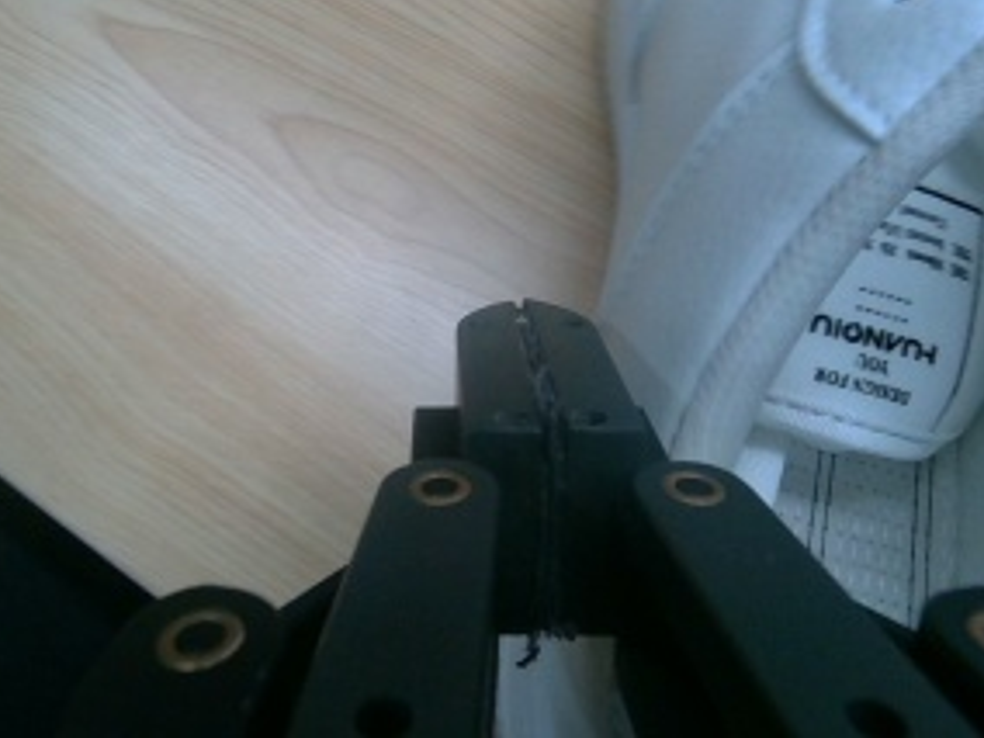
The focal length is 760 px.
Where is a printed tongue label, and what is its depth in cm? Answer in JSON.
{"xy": [871, 365], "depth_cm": 15.5}
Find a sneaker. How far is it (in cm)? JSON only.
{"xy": [892, 313], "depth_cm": 15.6}
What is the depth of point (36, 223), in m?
0.183
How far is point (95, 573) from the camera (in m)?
0.159
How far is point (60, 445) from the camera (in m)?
0.167
